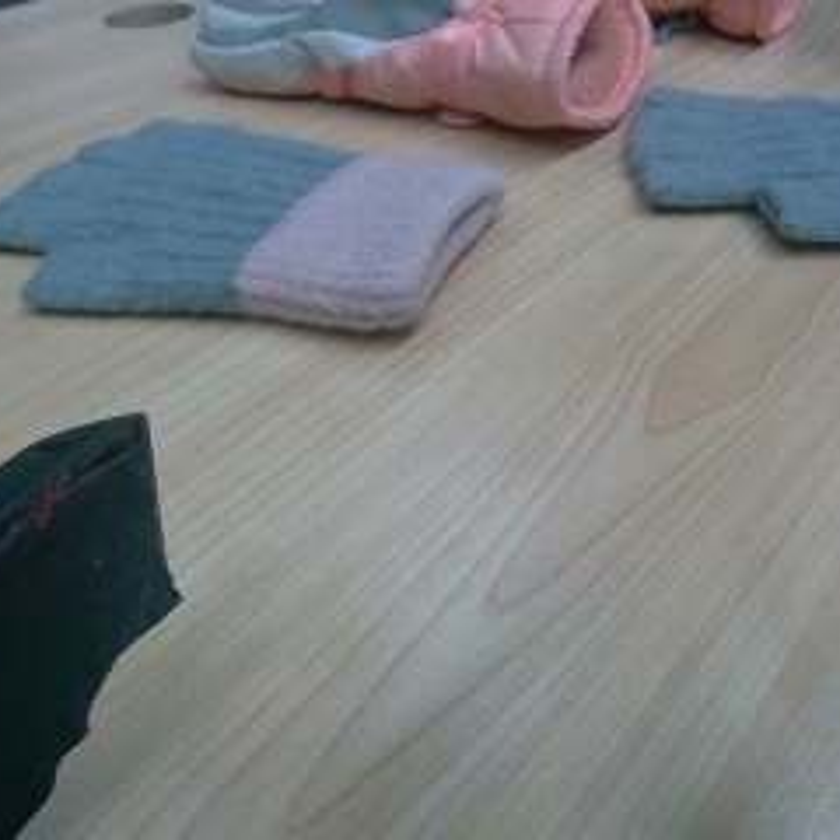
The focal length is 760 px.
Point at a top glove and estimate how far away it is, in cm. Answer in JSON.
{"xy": [526, 61], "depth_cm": 26.1}
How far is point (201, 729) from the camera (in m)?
0.13
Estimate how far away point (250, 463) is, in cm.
17.1
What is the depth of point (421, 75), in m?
0.29
